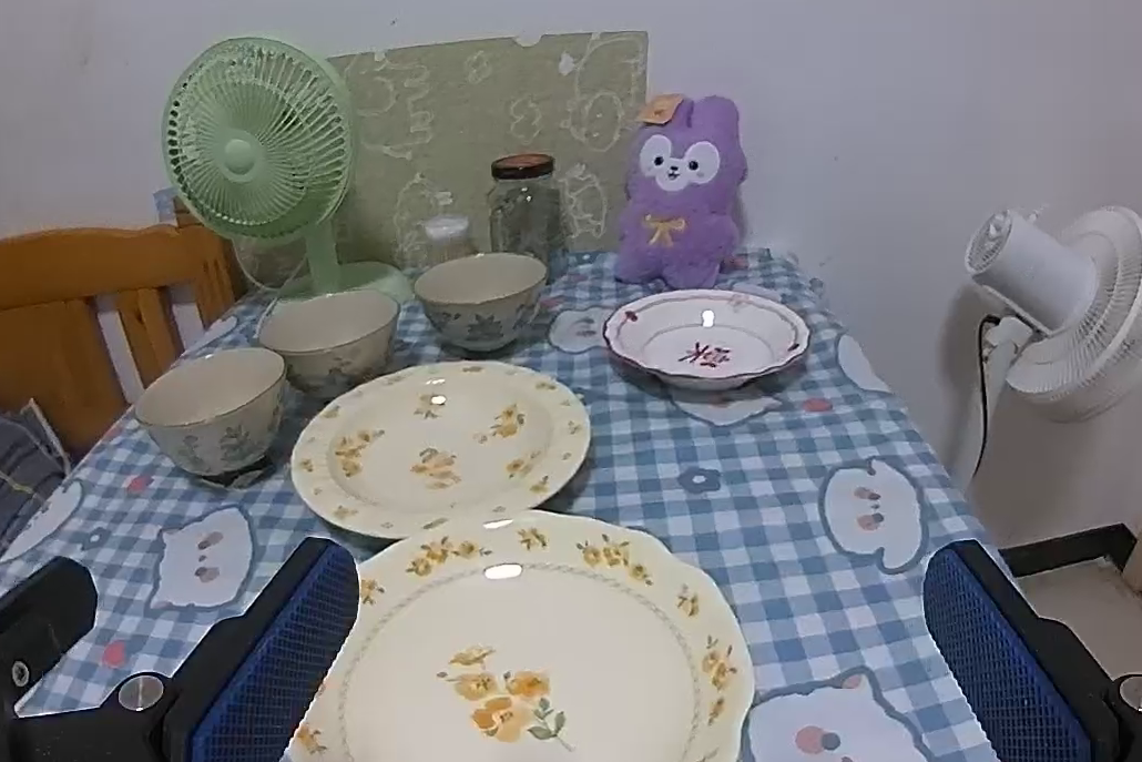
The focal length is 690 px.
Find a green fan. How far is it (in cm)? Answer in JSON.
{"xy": [254, 117], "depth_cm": 53.1}
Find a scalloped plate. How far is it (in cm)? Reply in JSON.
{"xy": [537, 692], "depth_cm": 29.3}
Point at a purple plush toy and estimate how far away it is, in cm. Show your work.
Location: (679, 232)
Opposite edges: (627, 184), (735, 196)
Size in the image = sqrt((735 - 627)**2 + (196 - 184)**2) = 109 px
True size ~ 12.0 cm
Distance = focal length * true size / size in the image = 690 * 12.0 / 109 = 76.0 cm
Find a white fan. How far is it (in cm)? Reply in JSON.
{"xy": [1091, 296], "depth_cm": 68.5}
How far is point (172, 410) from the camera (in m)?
0.43
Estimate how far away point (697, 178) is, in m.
0.71
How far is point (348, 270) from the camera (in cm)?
77.6
